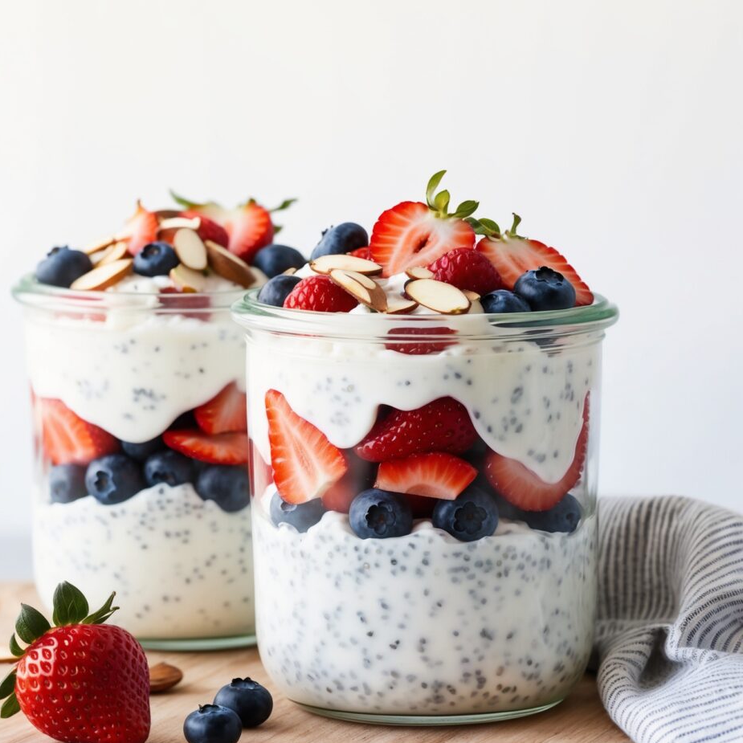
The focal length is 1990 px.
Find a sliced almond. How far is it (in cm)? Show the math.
Location: (344, 265)
Opposite edges: (309, 263), (381, 268)
Size in the image = sqrt((381 - 309)^2 + (268 - 263)^2) = 72 px
True size: about 1.7 cm
Distance = focal length * true size / size in the image = 1990 * 1.7 / 72 = 47.0 cm
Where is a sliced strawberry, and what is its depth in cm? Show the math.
Location: (420, 432)
Opposite edges: (355, 447), (471, 420)
Size in the image = sqrt((471 - 355)^2 + (447 - 420)^2) = 119 px
True size: about 2.7 cm
Distance = focal length * true size / size in the image = 1990 * 2.7 / 119 = 45.2 cm
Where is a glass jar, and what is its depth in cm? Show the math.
Location: (412, 543)
Opposite edges: (419, 316), (429, 720)
Size in the image = sqrt((429 - 419)^2 + (720 - 316)^2) = 404 px
True size: about 9.6 cm
Distance = focal length * true size / size in the image = 1990 * 9.6 / 404 = 47.3 cm
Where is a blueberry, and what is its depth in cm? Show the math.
Location: (467, 515)
Opposite edges: (432, 518), (497, 512)
Size in the image = sqrt((497 - 432)^2 + (518 - 512)^2) = 65 px
True size: about 1.5 cm
Distance = focal length * true size / size in the image = 1990 * 1.5 / 65 = 45.9 cm
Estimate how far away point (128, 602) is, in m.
0.549
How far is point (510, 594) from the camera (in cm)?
47.1
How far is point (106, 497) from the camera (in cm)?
53.9
